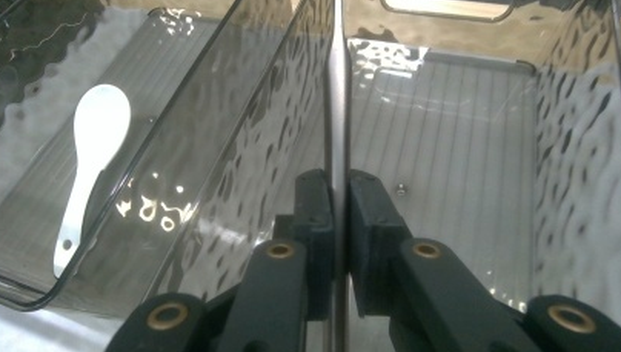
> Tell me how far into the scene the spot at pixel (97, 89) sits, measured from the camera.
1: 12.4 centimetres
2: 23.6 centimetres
2
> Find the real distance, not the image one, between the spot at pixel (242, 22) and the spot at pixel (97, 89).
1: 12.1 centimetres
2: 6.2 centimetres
1
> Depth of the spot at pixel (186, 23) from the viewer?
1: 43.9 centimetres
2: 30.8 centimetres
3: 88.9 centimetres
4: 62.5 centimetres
2
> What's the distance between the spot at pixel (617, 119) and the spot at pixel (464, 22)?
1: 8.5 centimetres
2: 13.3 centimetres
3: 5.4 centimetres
2
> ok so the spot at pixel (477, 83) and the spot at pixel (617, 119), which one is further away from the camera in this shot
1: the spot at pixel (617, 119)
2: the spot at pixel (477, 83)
2
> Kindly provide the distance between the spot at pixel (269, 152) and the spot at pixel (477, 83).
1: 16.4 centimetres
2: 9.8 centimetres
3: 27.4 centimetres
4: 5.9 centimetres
1
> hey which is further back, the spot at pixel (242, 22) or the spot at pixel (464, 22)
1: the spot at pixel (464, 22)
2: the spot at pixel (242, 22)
1
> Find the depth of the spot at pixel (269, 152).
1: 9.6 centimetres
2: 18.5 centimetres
2
